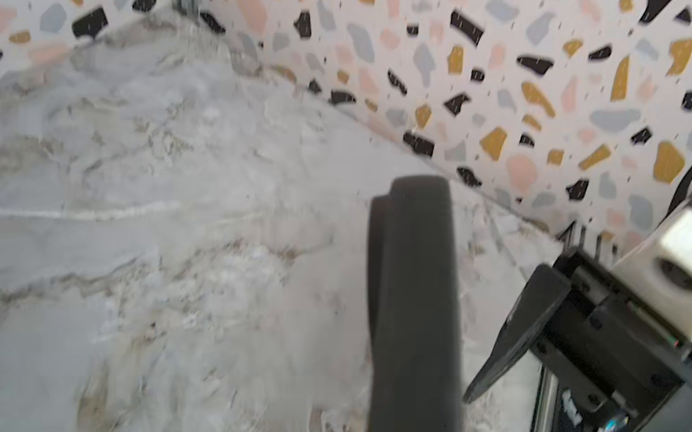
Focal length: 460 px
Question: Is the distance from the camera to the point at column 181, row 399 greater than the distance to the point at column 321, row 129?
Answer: Nope

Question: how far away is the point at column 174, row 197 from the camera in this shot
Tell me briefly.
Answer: 564 millimeters, roughly.

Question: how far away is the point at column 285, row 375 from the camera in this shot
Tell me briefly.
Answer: Roughly 458 millimeters from the viewpoint.

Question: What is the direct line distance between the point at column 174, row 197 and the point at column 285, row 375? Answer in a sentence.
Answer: My estimate is 237 millimeters.

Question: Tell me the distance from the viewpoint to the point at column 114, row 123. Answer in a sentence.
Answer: The camera is 613 millimeters from the point at column 114, row 123.

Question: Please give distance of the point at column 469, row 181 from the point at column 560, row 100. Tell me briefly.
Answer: roughly 193 millimeters

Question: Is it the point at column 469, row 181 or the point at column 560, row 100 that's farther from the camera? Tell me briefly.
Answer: Farther: the point at column 469, row 181

